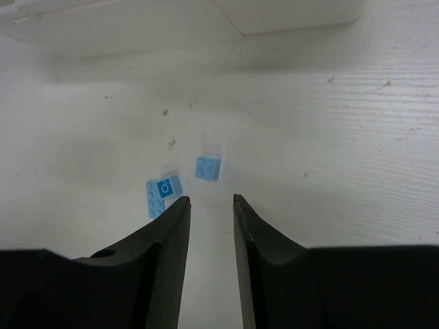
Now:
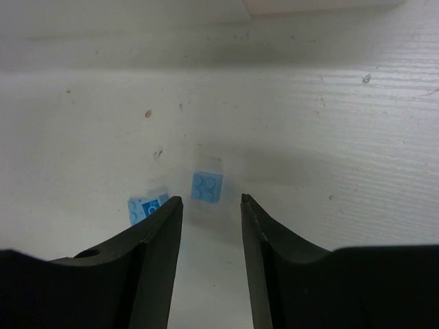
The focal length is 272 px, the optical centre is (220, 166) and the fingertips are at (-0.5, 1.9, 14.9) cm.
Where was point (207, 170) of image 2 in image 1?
[209, 155]
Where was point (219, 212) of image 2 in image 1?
[217, 188]
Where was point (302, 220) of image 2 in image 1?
[283, 195]
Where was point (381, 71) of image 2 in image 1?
[342, 73]
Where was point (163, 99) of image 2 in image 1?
[177, 100]
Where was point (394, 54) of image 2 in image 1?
[351, 59]
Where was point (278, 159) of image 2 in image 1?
[264, 144]
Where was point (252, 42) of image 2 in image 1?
[244, 54]
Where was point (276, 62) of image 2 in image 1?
[263, 69]
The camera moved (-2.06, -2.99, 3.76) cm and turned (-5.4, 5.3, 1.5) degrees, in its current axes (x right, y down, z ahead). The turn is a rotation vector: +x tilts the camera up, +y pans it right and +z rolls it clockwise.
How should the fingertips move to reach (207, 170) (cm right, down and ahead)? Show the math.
In image 1: (209, 155)
Lens distortion: small
With the camera's turn undone = (209, 155) rotated by (5.4, -5.3, -1.5) degrees = (183, 130)
Parallax in y = 130 - 170 = -40 px
Pixels from centre = 130 - 166 = -36 px
Depth = (focal length × move down - pixels from centre × move ahead) / parallax = (272 × (-2.99) - (-36) × 3.76) / (-40) = (-813.28 - (-135.36)) / (-40) = -677.92 / (-40) = 16.9 cm
Right of the camera = (x - centre x) × depth / focal length = (207 - 220) × 16.9 / 272 = -0.8 cm
Down from the camera = (y - centre y) × depth / focal length = (170 - 166) × 16.9 / 272 = 0.2 cm
From the fingertips = (right, down, depth) - fingertips = (-0.8, 0.2, 16.9) - (-0.5, 1.9, 14.9) = (-0.3, -1.7, 2.0) cm
Is that point where the fingertips would close? no
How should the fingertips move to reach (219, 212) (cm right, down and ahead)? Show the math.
In image 1: (217, 188)
Lens distortion: small
With the camera's turn undone = (217, 188) rotated by (5.4, -5.3, -1.5) degrees = (192, 163)
Parallax in y = 163 - 212 = -49 px
Pixels from centre = 163 - 166 = -3 px
Depth = (focal length × move down - pixels from centre × move ahead) / parallax = (272 × (-2.99) - (-3) × 3.76) / (-49) = (-813.28 - (-11.28)) / (-49) = -802 / (-49) = 16.4 cm
Right of the camera = (x - centre x) × depth / focal length = (219 - 220) × 16.4 / 272 = -0.1 cm
Down from the camera = (y - centre y) × depth / focal length = (212 - 166) × 16.4 / 272 = 2.8 cm
From the fingertips = (right, down, depth) - fingertips = (-0.1, 2.8, 16.4) - (-0.5, 1.9, 14.9) = (0.4, 0.9, 1.5) cm
Is that point where the fingertips would close? maybe
